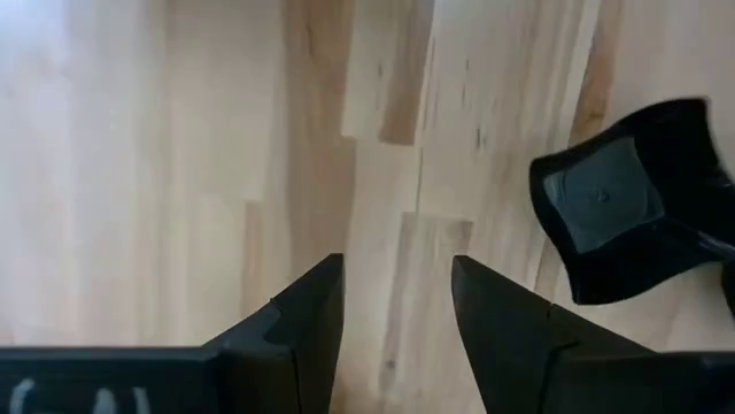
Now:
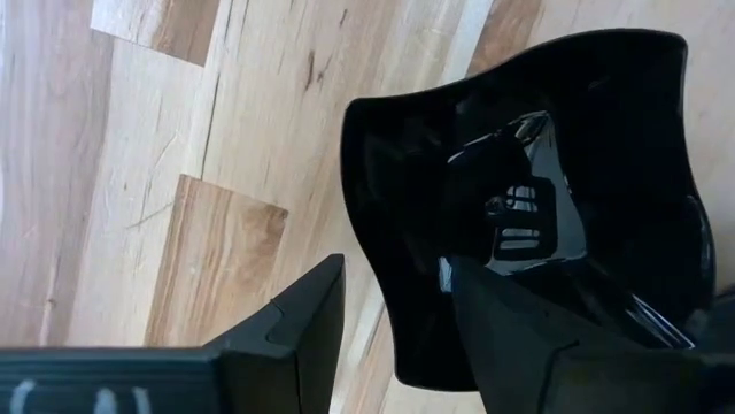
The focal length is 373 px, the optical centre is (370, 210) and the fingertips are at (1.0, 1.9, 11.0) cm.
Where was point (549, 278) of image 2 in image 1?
[641, 234]
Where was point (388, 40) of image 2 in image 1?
[523, 113]
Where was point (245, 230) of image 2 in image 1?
[447, 238]
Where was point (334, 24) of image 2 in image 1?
[489, 110]
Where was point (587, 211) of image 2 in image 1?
[662, 187]
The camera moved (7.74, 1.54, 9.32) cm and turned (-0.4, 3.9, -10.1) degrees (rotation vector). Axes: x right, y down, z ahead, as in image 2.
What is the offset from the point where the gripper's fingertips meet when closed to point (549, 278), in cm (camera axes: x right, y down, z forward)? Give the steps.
Same point in image 1: (641, 234)
Lens distortion: too large to triangulate
Depth by eye ≈ 12.9 cm
Right of the camera = (x - centre x) * depth / focal length = (549 - 370) * 12.9 / 373 = 6.2 cm
Down from the camera = (y - centre y) * depth / focal length = (278 - 210) * 12.9 / 373 = 2.4 cm
From the fingertips = (right, down, depth) - fingertips = (6.2, 2.4, 12.9) - (1.0, 1.9, 11.0) = (5.2, 0.5, 1.9) cm
Between the fingers? no
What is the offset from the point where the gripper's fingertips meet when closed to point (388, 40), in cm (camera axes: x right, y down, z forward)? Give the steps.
Same point in image 1: (523, 113)
Lens distortion: small
Corrected for the turn = (523, 113) rotated by (0.4, -3.9, 10.1) degrees = (509, 138)
Parallax in x = 509 - 388 = 121 px
Pixels from centre = 509 - 370 = 139 px
Depth = (focal length * move right - pixels from centre * move ahead) / parallax = (373 * 7.74 - 139 * 9.32) / 121 = (2887.02 - 1295.48) / 121 = 1591.54 / 121 = 13.2 cm
Right of the camera = (x - centre x) * depth / focal length = (388 - 370) * 13.2 / 373 = 0.6 cm
Down from the camera = (y - centre y) * depth / focal length = (40 - 210) * 13.2 / 373 = -6.0 cm
From the fingertips = (right, down, depth) - fingertips = (0.6, -6.0, 13.2) - (1.0, 1.9, 11.0) = (-0.4, -7.9, 2.2) cm
Between the fingers? no
